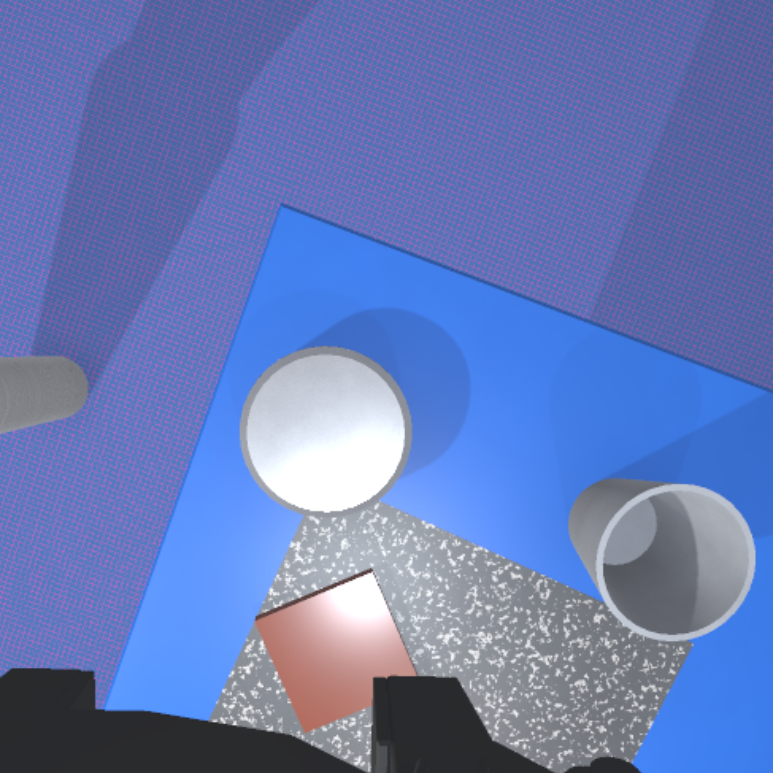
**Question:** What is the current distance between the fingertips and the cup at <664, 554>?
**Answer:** Distance is 35.3 centimetres.

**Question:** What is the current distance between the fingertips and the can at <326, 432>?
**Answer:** Distance is 28.1 centimetres.

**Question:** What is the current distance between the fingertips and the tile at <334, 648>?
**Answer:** Distance is 32.8 centimetres.

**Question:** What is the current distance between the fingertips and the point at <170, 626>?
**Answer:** Distance is 34.2 centimetres.

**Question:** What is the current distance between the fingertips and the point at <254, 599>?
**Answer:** Distance is 33.0 centimetres.

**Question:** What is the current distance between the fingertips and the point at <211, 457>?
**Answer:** Distance is 32.1 centimetres.

